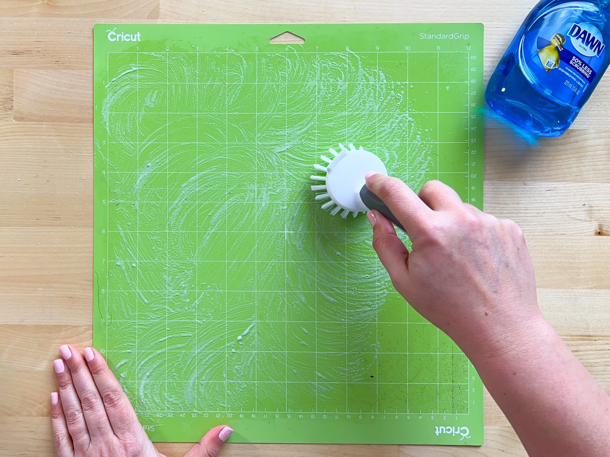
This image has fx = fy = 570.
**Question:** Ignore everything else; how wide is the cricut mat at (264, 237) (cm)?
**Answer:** Roughly 33 cm.

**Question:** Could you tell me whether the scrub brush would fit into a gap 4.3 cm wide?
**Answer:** no

